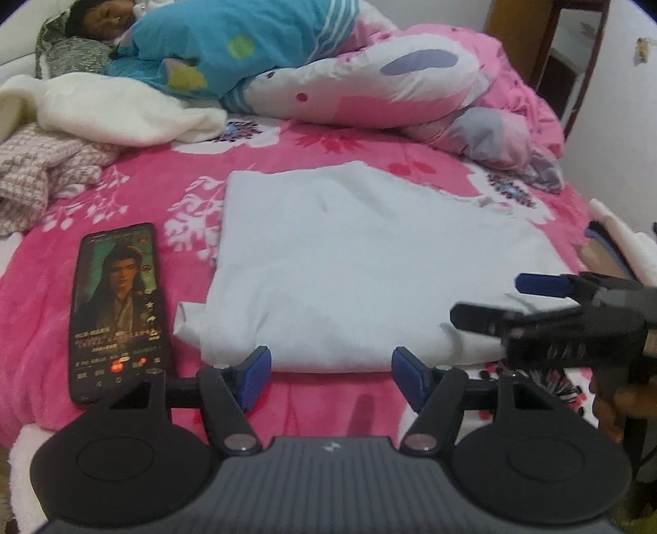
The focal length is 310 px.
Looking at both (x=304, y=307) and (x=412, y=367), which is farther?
(x=304, y=307)

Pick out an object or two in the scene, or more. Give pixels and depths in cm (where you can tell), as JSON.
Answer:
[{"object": "pink-white quilt", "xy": [411, 82], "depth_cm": 50.3}, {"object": "pink floral sheet", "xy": [173, 173], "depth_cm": 34.3}, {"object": "phone", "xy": [116, 304], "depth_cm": 18.1}, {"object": "cream fleece", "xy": [115, 107], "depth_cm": 32.5}, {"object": "person", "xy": [108, 20]}, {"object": "white garment", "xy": [361, 263], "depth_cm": 24.9}]

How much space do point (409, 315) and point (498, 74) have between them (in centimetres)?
95.4

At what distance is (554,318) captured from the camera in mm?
131

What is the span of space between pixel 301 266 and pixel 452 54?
2.204 feet

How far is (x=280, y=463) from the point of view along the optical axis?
0.175 feet

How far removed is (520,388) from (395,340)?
0.366 feet

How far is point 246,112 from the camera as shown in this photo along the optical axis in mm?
565

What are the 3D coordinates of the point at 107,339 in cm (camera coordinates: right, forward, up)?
(-14.9, 16.1, -4.0)

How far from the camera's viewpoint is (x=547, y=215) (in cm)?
54.6

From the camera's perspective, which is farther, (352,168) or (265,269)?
(352,168)

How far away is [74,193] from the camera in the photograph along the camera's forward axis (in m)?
0.270

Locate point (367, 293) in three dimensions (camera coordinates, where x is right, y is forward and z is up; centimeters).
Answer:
(2.5, 21.8, -1.0)

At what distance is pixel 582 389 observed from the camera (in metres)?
0.207

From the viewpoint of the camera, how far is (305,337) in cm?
17.4

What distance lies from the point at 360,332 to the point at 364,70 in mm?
484

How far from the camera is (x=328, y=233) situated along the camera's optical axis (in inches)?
10.72

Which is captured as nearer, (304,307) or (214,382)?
(214,382)
